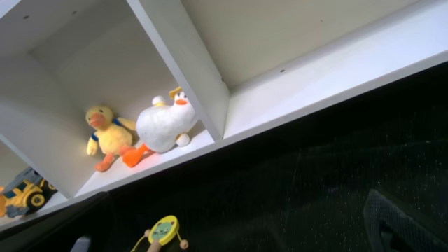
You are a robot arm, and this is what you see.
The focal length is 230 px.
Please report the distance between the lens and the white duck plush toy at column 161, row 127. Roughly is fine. 14 inches.
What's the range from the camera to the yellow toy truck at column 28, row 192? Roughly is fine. 18 inches.
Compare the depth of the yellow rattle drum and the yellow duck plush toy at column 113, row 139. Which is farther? The yellow duck plush toy.
